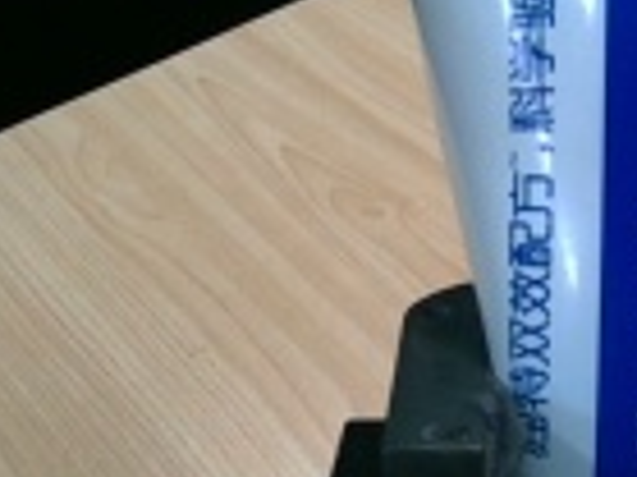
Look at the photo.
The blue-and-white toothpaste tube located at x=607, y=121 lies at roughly 7 centimeters from the camera.
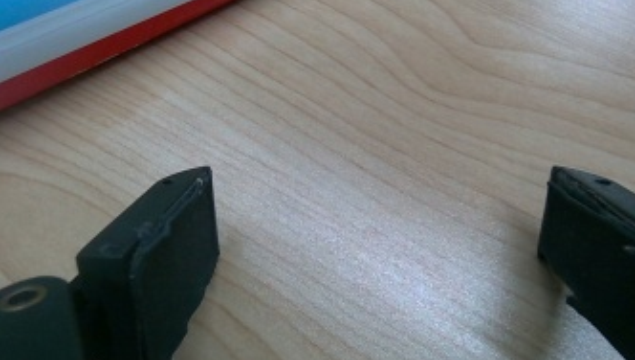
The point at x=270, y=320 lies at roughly 10 centimeters from the camera.
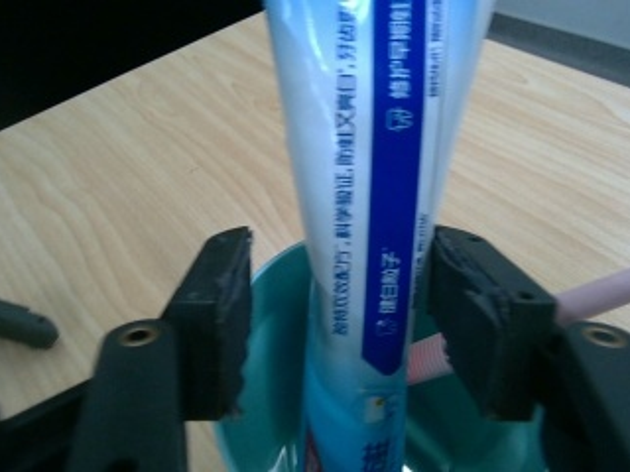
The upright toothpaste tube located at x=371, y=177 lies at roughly 9 centimeters from the camera.
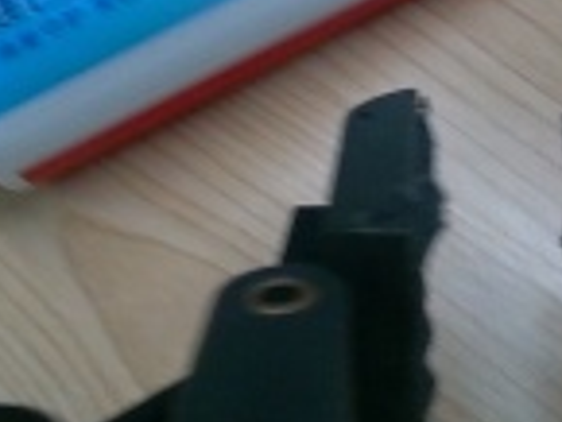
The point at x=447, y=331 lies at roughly 14 centimeters from the camera.
